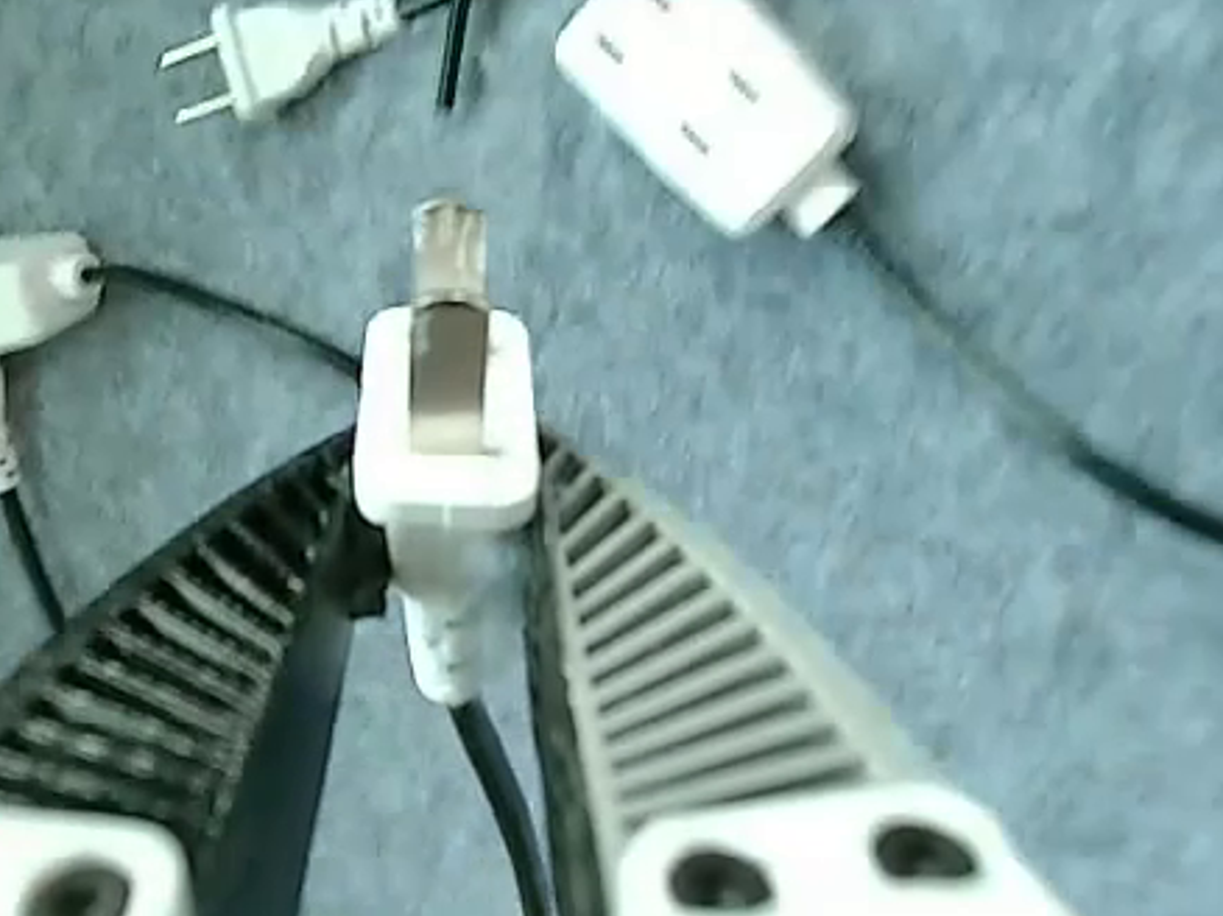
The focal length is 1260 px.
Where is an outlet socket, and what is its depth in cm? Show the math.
Pixel: (705, 76)
Endpoints: (646, 162), (785, 32)
Size in pixels = √((785 − 646)² + (162 − 32)²) = 190 px
True size ≈ 3.2 cm
Distance from the camera = focal length × true size ÷ size in pixels = 1260 × 3.2 ÷ 190 = 21.2 cm
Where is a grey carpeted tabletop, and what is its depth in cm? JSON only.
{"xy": [1137, 110], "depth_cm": 20.8}
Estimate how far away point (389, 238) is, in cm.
26.5
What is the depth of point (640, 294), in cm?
24.6
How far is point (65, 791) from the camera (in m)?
0.082
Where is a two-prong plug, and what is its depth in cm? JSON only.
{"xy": [445, 375], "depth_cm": 11.9}
